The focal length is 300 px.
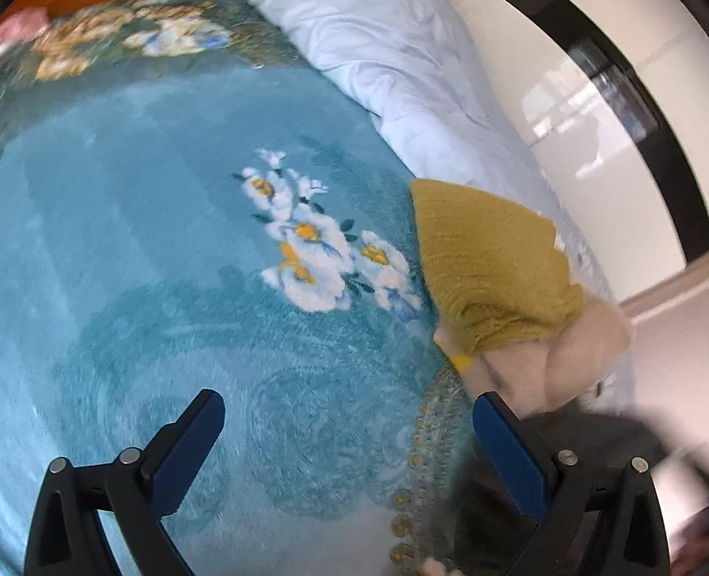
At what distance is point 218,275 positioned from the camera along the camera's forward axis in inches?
8.78

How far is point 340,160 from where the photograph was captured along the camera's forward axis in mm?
375

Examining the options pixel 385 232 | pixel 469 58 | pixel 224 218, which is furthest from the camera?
pixel 469 58

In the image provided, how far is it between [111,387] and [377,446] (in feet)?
0.71

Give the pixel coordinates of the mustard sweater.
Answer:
[492, 263]

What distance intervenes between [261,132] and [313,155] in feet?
0.24

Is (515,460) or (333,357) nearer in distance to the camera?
(515,460)

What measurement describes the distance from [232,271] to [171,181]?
0.362 ft

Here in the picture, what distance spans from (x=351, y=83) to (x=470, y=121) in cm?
36.0

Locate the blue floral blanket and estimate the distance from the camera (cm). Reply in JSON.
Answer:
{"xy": [146, 254], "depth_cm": 19.2}

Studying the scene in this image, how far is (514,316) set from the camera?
0.974 ft

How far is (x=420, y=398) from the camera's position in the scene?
0.28m

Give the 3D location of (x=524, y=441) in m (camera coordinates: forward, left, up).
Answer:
(0.072, -0.052, -0.046)

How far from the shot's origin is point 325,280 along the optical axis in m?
0.28

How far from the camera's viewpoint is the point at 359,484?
0.21 metres

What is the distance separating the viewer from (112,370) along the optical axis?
146 mm

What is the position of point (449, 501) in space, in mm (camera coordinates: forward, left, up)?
(246, -103, -223)

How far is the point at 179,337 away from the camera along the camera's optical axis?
18.5cm

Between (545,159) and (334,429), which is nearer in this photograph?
(334,429)
